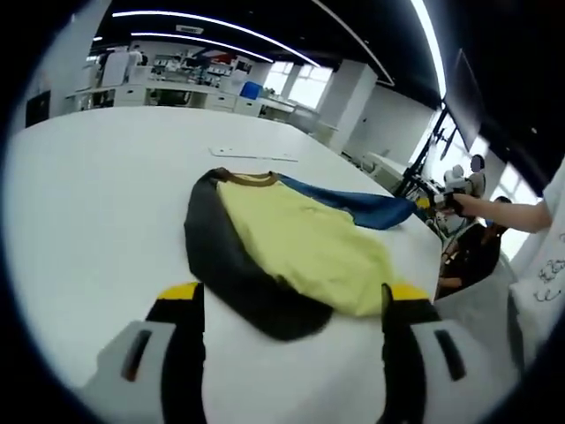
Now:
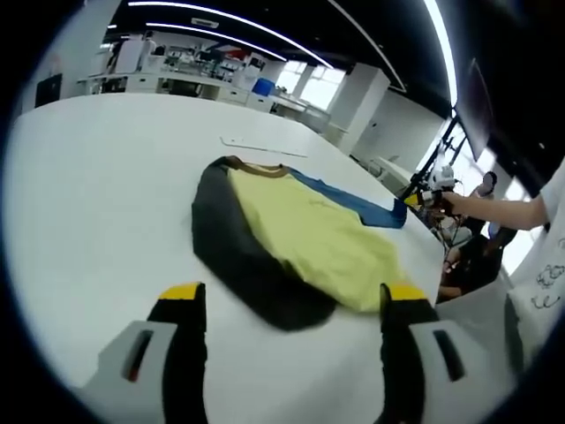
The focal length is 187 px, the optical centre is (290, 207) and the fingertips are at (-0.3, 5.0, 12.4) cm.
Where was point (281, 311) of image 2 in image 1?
[277, 322]
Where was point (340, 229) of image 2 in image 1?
[332, 234]
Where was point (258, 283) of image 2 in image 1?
[253, 297]
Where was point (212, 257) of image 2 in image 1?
[207, 274]
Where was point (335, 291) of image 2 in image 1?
[330, 299]
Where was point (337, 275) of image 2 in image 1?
[332, 283]
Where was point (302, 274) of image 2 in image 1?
[296, 286]
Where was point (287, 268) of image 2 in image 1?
[281, 283]
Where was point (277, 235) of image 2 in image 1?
[269, 248]
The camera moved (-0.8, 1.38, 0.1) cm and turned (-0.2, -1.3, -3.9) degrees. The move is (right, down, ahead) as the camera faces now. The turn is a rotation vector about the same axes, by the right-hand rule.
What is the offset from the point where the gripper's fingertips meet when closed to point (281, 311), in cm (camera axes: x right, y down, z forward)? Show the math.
Match in image 1: (277, 322)
Lens distortion: too large to triangulate
Depth ≈ 16.9 cm
Right of the camera ≈ -1.0 cm
Down from the camera ≈ 10.6 cm
Offset = (right, down, depth) − fingertips = (-1.0, 10.6, 16.9) − (-0.3, 5.0, 12.4) = (-0.7, 5.6, 4.5) cm
If I closed now, would that point be between the fingertips? no
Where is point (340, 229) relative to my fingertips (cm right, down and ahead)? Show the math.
Match in image 1: (332, 234)
Lens distortion: small
Without the rotation = (332, 234) rotated by (0.2, 1.3, 3.9) degrees = (335, 236)
Parallax in y = 236 − 229 = 7 px, too small to triangulate
Depth ≈ 32.5 cm
Right of the camera ≈ 8.9 cm
Down from the camera ≈ 3.8 cm
Offset = (right, down, depth) − fingertips = (8.9, 3.8, 32.5) − (-0.3, 5.0, 12.4) = (9.2, -1.2, 20.1) cm
If I closed now, would that point be between the fingertips? no
